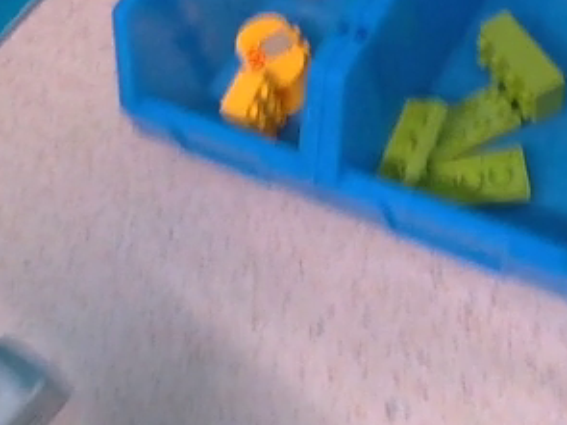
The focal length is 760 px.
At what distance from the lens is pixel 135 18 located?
1.534 feet

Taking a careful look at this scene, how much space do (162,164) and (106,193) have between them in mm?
46

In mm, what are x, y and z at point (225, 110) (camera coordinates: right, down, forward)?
(-37, -65, 483)

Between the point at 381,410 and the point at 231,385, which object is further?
the point at 231,385

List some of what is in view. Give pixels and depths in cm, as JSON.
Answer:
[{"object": "tray", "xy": [450, 224], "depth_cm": 40.2}]

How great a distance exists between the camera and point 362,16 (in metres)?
0.409

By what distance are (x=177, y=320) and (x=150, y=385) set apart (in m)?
0.045

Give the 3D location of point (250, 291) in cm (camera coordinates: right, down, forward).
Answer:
(-2.1, 5.0, 47.4)

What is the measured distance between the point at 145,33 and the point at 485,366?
28.7 centimetres

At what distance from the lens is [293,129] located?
51.7 centimetres

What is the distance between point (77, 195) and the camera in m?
0.546

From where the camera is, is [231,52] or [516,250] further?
[231,52]

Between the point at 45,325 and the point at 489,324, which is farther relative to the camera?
the point at 45,325

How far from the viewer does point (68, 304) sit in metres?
0.503

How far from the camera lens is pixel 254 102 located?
48.3 centimetres

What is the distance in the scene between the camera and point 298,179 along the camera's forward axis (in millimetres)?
442

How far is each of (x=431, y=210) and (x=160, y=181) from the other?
0.208 m

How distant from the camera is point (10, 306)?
1.686 feet
